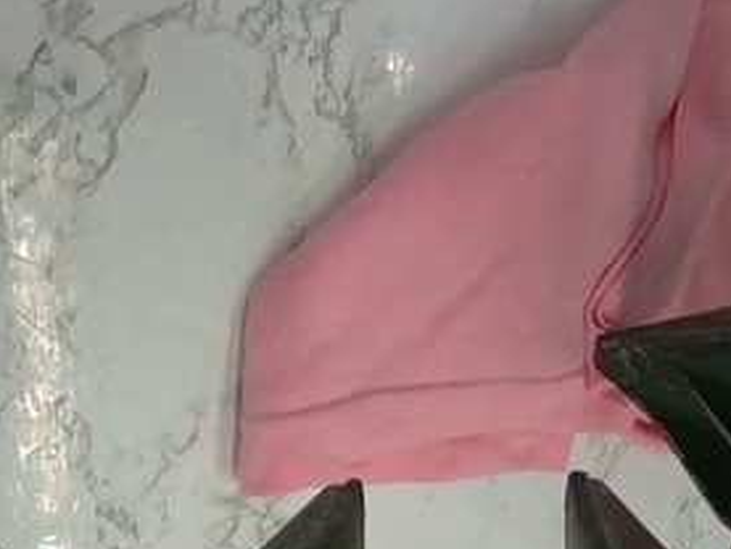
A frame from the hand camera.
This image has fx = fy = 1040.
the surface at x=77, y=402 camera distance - 27.0 cm
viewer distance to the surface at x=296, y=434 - 29.0 cm
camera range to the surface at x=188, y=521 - 29.5 cm
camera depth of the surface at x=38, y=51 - 24.8 cm
